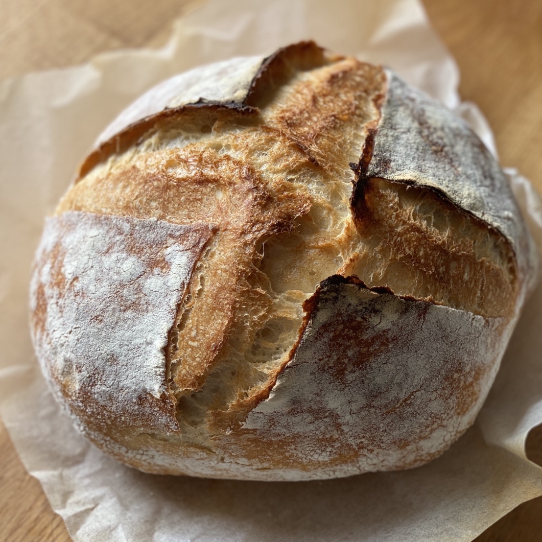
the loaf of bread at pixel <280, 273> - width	8.9 inches
